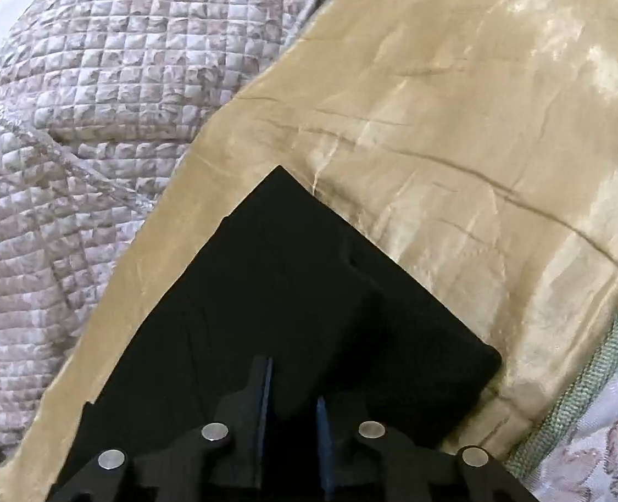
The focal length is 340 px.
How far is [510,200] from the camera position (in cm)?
11.4

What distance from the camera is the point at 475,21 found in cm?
16.9

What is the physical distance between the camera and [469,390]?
9.1 centimetres

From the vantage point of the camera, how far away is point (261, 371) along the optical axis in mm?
102

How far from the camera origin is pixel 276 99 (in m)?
0.324

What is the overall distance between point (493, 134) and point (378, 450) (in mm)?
136

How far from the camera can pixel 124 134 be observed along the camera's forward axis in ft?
1.440

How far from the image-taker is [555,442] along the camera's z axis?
0.072 metres

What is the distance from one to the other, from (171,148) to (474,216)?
0.488 meters

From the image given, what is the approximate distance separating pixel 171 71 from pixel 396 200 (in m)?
0.453

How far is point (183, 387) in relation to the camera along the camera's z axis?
16.5 centimetres

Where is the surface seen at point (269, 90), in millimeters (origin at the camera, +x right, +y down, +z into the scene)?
(-42, -183, 353)

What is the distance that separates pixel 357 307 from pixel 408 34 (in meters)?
0.232

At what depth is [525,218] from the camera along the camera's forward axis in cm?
10.6

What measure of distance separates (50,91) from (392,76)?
47.7 centimetres

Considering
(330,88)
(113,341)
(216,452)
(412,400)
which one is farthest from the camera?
(113,341)

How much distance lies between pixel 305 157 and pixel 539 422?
20.7cm

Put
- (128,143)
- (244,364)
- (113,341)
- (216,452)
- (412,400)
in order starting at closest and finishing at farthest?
(216,452)
(412,400)
(244,364)
(113,341)
(128,143)

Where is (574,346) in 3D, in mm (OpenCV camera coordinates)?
(83, 27, 77)

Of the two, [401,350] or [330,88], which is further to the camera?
[330,88]

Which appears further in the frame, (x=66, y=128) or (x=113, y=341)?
(x=66, y=128)

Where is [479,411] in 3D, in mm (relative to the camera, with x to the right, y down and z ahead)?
(55, 49, 89)
